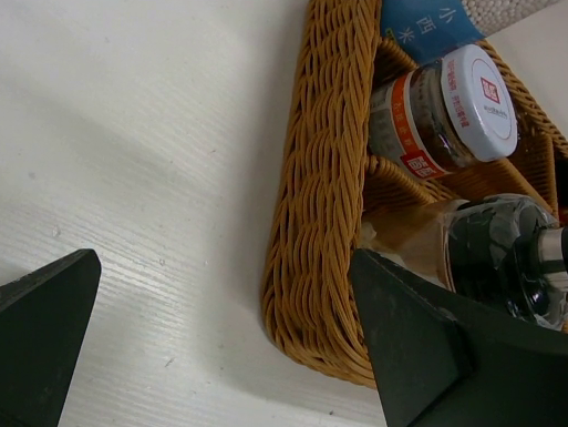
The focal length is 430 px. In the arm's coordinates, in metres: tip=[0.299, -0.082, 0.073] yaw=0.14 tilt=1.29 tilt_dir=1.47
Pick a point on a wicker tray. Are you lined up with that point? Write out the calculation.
Wicker tray: at (334, 180)
Where the gripper would land if lowered vertically: (142, 282)
Offset right in the image ≈ 0.071 m
Offset up in the image ≈ 0.050 m
Image right, in the arm's axes = (cos(yaw), sin(yaw)) = (cos(0.14), sin(0.14)) = (0.990, 0.140)
Image up, in the arm's axes = (-sin(yaw), cos(yaw)) = (-0.140, 0.990)
Move = offset right × image right + offset up × image up = 0.071 × (0.990, 0.140) + 0.050 × (-0.140, 0.990) = (0.063, 0.059) m
Goal = tip + move = (0.299, -0.082) + (0.063, 0.059) = (0.362, -0.023) m
Distance to move = √(0.063² + 0.059²) = 0.086 m
Lined up (within 0.02 m)? 0.086 ≥ 0.02, so no
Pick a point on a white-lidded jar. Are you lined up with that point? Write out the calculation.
White-lidded jar: at (442, 119)
Where the gripper would land if lowered vertically: (142, 282)
Offset right in the image ≈ 0.110 m
Offset up in the image ≈ 0.079 m
Image right, in the arm's axes = (cos(yaw), sin(yaw)) = (cos(0.14), sin(0.14)) = (0.990, 0.140)
Image up, in the arm's axes = (-sin(yaw), cos(yaw)) = (-0.140, 0.990)
Move = offset right × image right + offset up × image up = 0.110 × (0.990, 0.140) + 0.079 × (-0.140, 0.990) = (0.098, 0.094) m
Goal = tip + move = (0.299, -0.082) + (0.098, 0.094) = (0.397, 0.012) m
Distance to move = √(0.098² + 0.094²) = 0.136 m
Lined up (within 0.02 m)? 0.136 ≥ 0.02, so no
